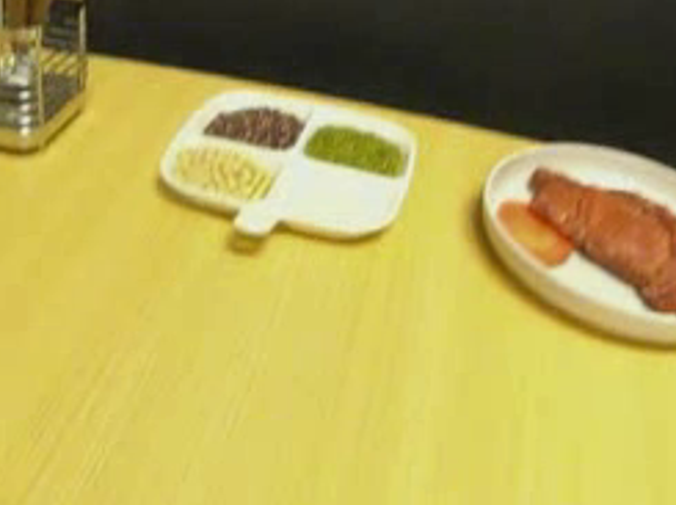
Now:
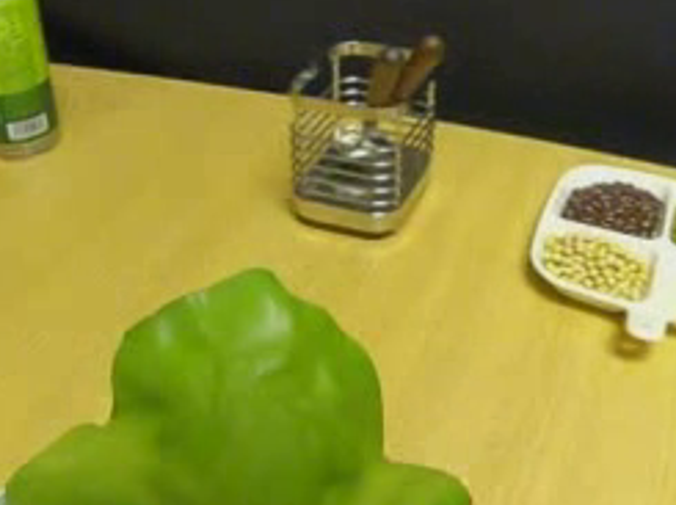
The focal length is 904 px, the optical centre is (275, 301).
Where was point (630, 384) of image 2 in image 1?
[241, 279]
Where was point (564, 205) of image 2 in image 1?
[205, 124]
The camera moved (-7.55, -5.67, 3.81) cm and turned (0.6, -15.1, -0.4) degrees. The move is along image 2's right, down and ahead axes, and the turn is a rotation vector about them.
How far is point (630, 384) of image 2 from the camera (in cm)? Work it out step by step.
In image 1: (241, 279)
Lens distortion: too large to triangulate
Estimated depth: about 44.4 cm
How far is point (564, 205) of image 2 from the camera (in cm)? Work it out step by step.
In image 1: (205, 124)
Lens distortion: too large to triangulate
Estimated depth: about 55.3 cm
